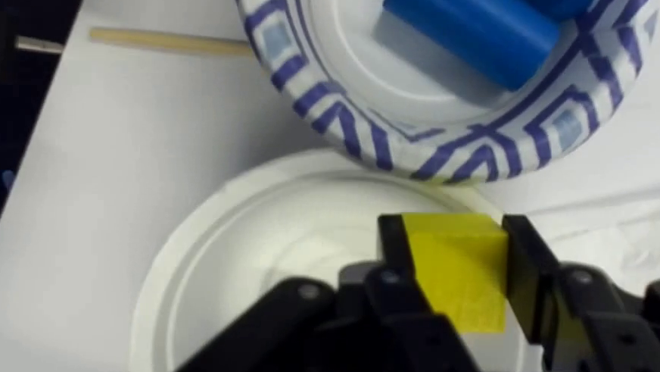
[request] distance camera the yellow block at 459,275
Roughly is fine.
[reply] 157 millimetres.
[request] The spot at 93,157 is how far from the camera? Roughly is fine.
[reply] 249 millimetres.
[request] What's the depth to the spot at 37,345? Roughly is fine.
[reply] 266 millimetres.
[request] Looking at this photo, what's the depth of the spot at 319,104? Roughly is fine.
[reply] 196 millimetres.
